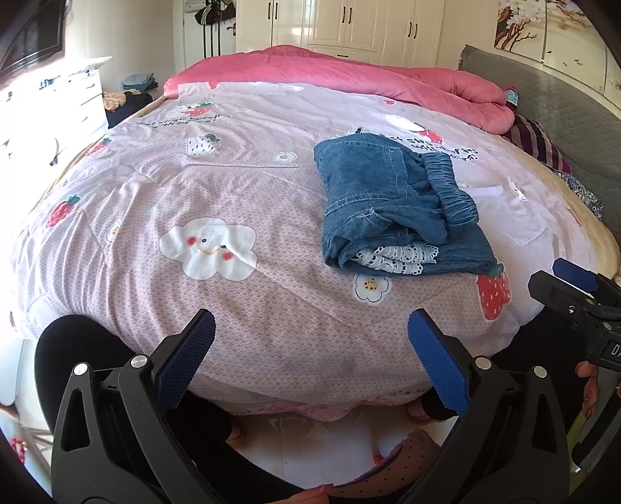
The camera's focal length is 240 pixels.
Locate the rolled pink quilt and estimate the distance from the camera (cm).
349,73, 66.4 cm
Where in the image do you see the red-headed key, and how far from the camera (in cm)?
I don't see any red-headed key in this image.
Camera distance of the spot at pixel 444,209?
18.9 cm
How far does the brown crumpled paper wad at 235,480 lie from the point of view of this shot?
I'd need a view that shows the brown crumpled paper wad, and this one doesn't.
